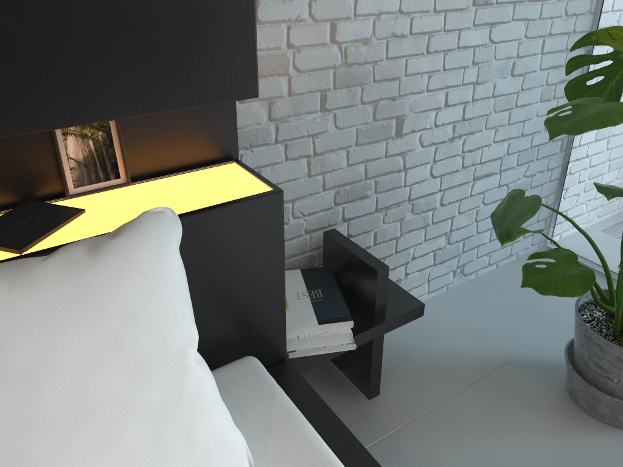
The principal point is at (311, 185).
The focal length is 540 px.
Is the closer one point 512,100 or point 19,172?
point 19,172

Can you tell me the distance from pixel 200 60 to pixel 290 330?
2.22 feet

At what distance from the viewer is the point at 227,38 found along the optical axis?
1.03 m

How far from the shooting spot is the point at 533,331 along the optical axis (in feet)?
6.14

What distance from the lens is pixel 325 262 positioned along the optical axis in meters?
1.62

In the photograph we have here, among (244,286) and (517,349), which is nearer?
(244,286)

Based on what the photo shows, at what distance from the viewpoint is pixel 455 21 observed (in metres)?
1.61

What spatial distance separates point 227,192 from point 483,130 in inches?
44.2

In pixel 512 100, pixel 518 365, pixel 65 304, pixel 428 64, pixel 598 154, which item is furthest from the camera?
pixel 598 154

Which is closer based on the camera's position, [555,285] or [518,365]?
[555,285]

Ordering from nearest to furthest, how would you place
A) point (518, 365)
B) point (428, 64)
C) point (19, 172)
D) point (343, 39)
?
1. point (19, 172)
2. point (343, 39)
3. point (428, 64)
4. point (518, 365)

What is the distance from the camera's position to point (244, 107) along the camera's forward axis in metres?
1.31

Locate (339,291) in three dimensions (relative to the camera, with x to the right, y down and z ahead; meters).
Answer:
(0.08, 0.28, 1.44)

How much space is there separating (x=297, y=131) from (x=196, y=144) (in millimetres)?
327

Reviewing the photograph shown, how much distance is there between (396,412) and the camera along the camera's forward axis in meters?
1.54

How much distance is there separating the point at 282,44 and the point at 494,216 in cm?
69

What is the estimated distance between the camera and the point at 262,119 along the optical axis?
1.35 meters

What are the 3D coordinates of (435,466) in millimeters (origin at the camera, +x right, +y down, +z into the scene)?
(319, 723, 1384)

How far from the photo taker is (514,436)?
1.47 m

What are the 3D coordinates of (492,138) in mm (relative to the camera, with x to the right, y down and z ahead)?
(644, -168, 1912)

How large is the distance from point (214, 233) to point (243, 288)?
0.16m

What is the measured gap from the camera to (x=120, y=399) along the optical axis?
2.38 ft

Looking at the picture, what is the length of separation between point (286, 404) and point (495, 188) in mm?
1323
